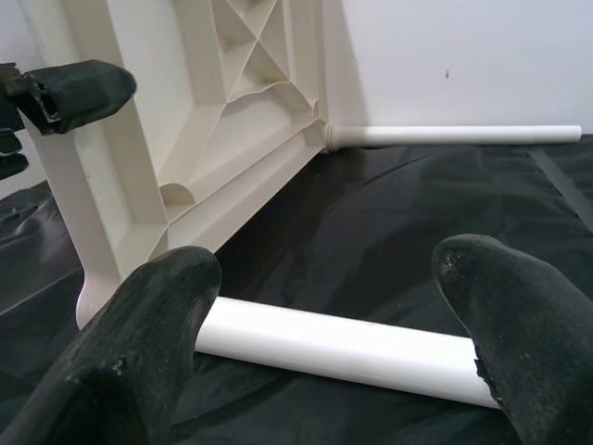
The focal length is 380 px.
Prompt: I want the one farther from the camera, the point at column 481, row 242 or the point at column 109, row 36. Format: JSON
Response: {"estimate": "point at column 109, row 36"}

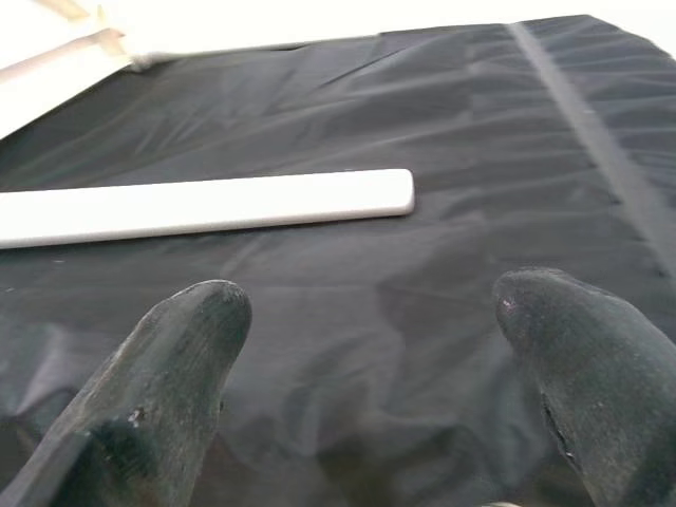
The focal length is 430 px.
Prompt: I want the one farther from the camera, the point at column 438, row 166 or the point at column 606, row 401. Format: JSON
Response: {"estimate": "point at column 438, row 166"}

